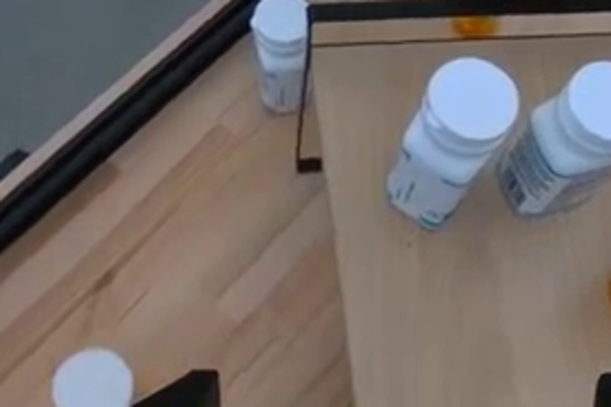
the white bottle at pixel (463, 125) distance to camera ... 11.7 inches
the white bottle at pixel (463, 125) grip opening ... 1.4 inches
